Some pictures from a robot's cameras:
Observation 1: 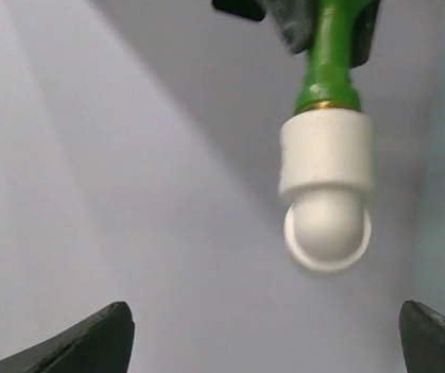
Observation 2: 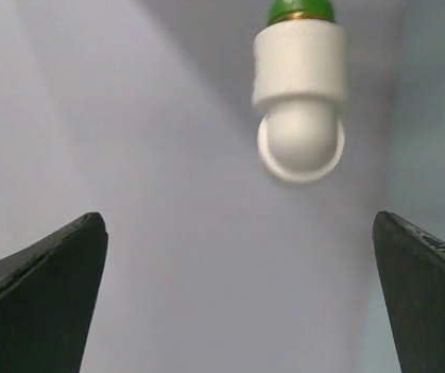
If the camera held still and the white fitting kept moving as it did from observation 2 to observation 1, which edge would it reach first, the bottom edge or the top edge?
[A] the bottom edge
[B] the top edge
A
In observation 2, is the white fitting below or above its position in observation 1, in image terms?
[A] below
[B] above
B
